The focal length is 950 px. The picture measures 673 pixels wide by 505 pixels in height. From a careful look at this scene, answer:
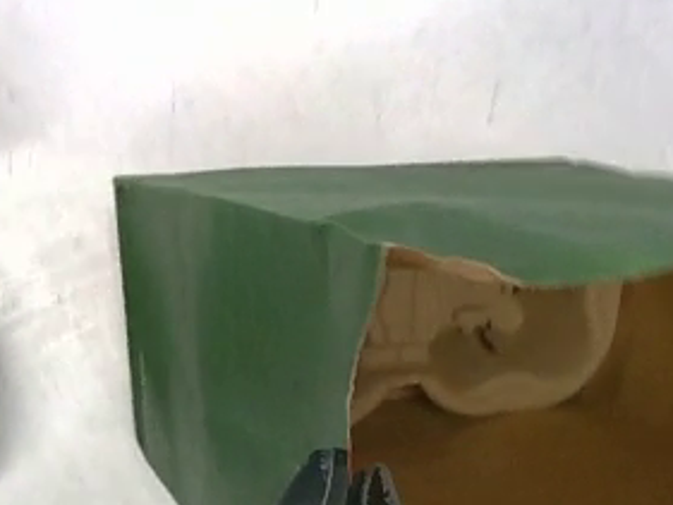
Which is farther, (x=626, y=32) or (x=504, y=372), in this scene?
(x=626, y=32)

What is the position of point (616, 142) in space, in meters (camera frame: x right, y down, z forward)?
(0.146, -0.057, 0.494)

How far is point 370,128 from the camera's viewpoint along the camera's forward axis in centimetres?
45.8

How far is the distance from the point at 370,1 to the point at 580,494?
0.822 ft

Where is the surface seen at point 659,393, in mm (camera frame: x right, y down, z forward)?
(139, 60, 394)

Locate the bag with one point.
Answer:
(231, 338)

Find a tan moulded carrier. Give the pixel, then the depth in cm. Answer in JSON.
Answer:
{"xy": [482, 326], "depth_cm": 41.8}

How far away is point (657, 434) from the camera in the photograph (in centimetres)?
39.0

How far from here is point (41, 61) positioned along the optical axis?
42.0cm

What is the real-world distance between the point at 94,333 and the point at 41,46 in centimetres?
12.4

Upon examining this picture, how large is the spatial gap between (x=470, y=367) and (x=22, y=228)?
202 millimetres

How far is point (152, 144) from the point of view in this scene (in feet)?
1.403

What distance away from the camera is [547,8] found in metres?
0.493

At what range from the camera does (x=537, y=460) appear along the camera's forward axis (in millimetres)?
396

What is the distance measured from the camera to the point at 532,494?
0.375 metres

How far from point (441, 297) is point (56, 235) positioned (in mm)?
168

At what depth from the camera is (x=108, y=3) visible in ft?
1.414
